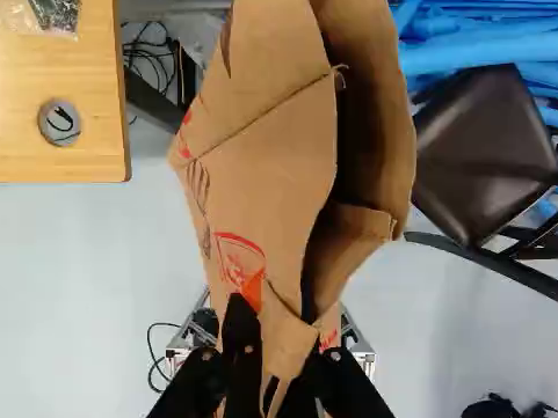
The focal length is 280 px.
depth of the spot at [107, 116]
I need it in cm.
The spot at [107, 116] sits about 48.7 cm away.

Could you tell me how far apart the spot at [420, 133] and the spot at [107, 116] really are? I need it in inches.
About 29.2 in.

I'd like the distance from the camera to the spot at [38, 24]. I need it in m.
It's roughly 0.469 m from the lens.

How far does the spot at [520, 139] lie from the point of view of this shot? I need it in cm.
77.8 cm.

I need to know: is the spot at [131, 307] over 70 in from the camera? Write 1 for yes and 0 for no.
0

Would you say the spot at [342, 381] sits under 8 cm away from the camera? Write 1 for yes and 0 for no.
0

